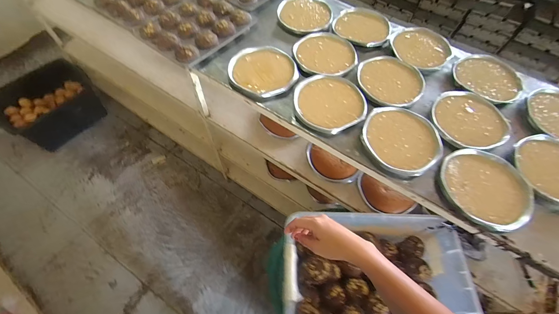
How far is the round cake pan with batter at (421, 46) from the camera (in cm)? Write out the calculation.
Endpoints: (395, 33), (447, 61)
Physical size ~ 20.0 cm
Apparent size = sqrt((447 - 395)**2 + (61 - 33)**2) = 59 px
Focal length ~ 260 px
Depth = focal length * physical size / apparent size = 260 * 20.0 / 59 = 88.1 cm
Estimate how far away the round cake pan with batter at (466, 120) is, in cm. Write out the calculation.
Endpoints: (432, 120), (507, 120)
Physical size ~ 21.0 cm
Apparent size = 507 - 432 = 75 px
Depth = focal length * physical size / apparent size = 260 * 21.0 / 75 = 72.8 cm
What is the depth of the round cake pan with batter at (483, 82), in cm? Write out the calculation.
Endpoints: (456, 61), (521, 94)
Physical size ~ 21.9 cm
Apparent size = sqrt((521 - 456)**2 + (94 - 61)**2) = 73 px
Depth = focal length * physical size / apparent size = 260 * 21.9 / 73 = 78.0 cm
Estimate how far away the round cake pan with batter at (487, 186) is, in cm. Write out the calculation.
Endpoints: (449, 153), (524, 225)
Physical size ~ 24.2 cm
Apparent size = sqrt((524 - 449)**2 + (225 - 153)**2) = 104 px
Depth = focal length * physical size / apparent size = 260 * 24.2 / 104 = 60.5 cm
